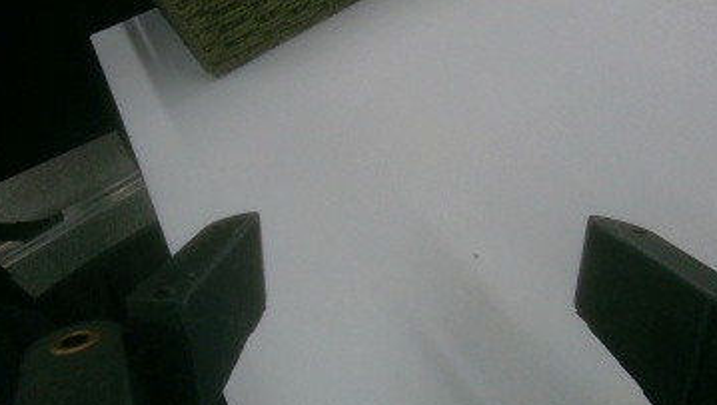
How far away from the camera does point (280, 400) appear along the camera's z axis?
7.38 inches

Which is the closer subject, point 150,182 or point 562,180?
point 562,180

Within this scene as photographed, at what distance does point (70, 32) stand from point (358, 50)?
1.030 m

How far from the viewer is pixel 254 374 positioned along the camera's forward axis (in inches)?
7.79

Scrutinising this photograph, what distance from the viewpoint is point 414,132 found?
0.265 meters

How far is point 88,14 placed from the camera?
1043 millimetres

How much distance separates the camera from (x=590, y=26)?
285 millimetres

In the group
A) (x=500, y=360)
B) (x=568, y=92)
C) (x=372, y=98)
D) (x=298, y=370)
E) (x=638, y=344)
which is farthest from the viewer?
(x=372, y=98)

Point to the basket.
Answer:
(260, 8)

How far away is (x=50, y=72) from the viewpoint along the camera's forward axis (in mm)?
1101

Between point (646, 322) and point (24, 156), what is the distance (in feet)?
4.937

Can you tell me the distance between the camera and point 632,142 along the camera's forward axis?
22.0 cm

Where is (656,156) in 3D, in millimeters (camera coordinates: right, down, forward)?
(151, -23, 211)

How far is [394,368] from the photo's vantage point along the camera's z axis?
7.19 inches

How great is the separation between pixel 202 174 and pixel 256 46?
0.420ft

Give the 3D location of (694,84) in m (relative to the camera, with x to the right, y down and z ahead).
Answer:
(0.188, -0.066, 0.233)

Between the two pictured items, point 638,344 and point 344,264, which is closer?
point 638,344

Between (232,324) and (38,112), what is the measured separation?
1.366 metres
